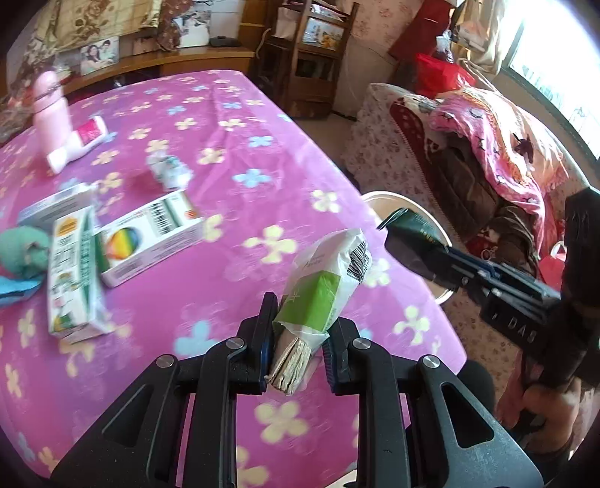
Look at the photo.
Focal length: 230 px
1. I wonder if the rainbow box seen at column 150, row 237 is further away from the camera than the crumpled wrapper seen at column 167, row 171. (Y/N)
N.
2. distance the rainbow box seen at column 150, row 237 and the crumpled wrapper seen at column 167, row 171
0.089 m.
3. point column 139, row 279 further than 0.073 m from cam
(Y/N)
Y.
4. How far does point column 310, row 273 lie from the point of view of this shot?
0.093 m.
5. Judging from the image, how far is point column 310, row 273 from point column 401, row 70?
1.743 m.
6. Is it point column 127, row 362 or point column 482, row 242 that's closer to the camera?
Point column 127, row 362.
